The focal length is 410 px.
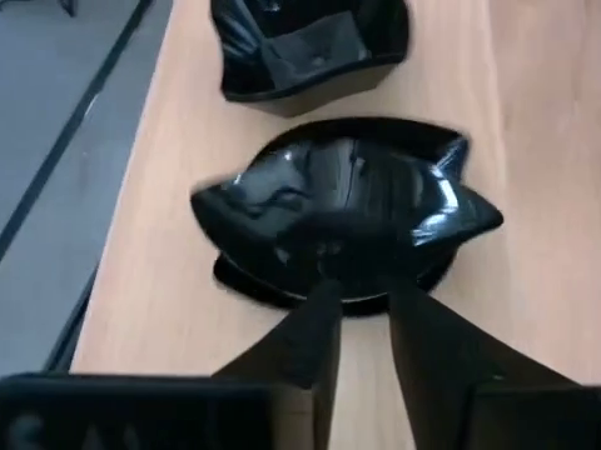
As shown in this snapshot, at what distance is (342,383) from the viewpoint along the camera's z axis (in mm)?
159

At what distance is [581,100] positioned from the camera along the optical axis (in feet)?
1.099

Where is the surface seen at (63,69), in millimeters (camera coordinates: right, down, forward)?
(-1157, -761, 2030)

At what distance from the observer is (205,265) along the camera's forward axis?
0.636 feet

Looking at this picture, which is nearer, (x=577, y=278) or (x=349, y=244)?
(x=349, y=244)

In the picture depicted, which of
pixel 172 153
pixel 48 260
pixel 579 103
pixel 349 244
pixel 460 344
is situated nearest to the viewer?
pixel 460 344

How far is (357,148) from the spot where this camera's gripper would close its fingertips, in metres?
0.062

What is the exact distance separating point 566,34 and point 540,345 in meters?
0.288

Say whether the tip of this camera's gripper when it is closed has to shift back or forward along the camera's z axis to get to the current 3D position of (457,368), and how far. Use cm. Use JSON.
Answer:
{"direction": "back", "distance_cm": 4.8}

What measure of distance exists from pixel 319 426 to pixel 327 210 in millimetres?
85

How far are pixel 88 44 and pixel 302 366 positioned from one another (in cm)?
243.6

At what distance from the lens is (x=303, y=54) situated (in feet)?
0.660

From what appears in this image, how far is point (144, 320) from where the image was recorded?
190mm

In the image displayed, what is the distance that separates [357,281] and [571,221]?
25.3cm

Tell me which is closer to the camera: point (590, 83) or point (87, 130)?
point (590, 83)

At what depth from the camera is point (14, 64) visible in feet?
7.013

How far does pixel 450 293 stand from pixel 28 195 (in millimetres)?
1999

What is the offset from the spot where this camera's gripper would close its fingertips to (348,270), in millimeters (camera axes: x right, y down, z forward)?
(1, -5, 27)

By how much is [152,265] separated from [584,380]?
0.925ft

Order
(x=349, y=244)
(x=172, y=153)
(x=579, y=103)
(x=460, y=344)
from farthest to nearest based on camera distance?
(x=579, y=103)
(x=172, y=153)
(x=349, y=244)
(x=460, y=344)

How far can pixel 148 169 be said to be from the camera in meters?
0.225

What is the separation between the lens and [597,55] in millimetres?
347

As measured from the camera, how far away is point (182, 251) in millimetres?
200

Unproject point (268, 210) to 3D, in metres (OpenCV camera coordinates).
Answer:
(-0.011, -0.005, 0.149)

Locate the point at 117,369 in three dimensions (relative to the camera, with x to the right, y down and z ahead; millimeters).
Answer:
(-82, 65, 184)

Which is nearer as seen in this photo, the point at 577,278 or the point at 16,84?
the point at 577,278

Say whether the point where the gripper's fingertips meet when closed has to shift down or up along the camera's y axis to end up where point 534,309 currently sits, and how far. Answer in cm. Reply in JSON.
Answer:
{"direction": "down", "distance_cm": 4.1}
